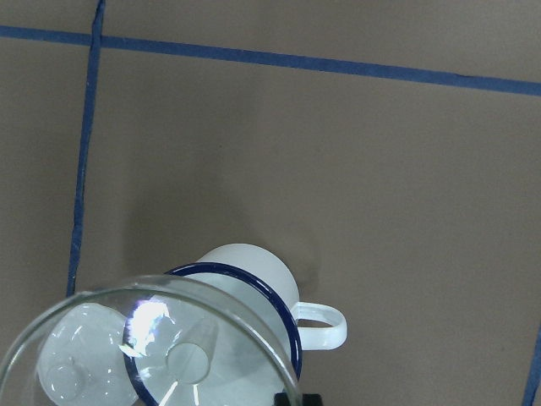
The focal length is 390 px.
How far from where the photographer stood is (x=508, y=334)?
31.4 centimetres

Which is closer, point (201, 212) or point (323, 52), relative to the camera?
point (323, 52)

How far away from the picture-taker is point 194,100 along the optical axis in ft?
1.093

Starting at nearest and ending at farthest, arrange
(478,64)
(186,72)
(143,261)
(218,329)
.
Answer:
(218,329)
(478,64)
(186,72)
(143,261)

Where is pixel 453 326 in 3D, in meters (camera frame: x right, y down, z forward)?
(0.149, 0.099, 0.319)

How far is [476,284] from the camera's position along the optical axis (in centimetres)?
31.4

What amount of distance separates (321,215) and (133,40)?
0.219 meters

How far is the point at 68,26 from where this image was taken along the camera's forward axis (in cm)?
34.3

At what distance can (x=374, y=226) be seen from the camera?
32.1cm

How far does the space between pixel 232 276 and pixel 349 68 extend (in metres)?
0.189

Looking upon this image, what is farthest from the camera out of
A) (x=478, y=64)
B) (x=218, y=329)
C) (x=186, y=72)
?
(x=186, y=72)

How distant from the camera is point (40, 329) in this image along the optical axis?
194 mm

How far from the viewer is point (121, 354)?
0.655 ft

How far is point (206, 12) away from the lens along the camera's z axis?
32.5 centimetres

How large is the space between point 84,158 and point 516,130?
0.359m

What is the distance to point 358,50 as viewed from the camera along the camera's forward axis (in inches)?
12.21

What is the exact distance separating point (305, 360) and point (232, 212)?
0.143 meters

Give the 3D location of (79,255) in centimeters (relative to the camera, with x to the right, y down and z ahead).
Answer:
(-17.6, 4.6, 36.2)

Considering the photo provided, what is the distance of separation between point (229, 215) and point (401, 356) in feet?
0.614

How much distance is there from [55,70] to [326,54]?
23.9 cm

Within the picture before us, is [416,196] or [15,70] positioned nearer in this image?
[416,196]

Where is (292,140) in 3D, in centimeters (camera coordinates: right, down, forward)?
(1.9, -5.3, 32.4)

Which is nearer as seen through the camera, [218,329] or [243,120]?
[218,329]
